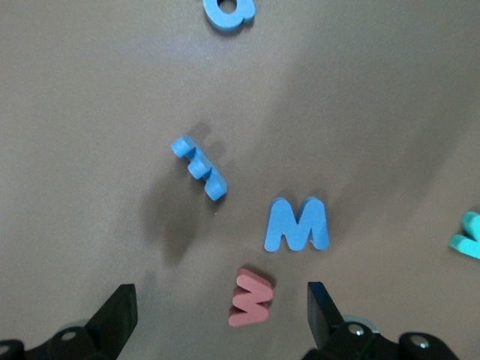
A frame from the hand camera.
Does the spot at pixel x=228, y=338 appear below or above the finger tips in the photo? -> Below.
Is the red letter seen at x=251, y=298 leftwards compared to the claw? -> No.
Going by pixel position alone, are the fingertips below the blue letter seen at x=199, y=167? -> Yes.
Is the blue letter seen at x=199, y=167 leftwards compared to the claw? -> Yes.
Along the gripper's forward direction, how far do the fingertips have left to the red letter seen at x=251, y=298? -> Approximately 0.011 metres.
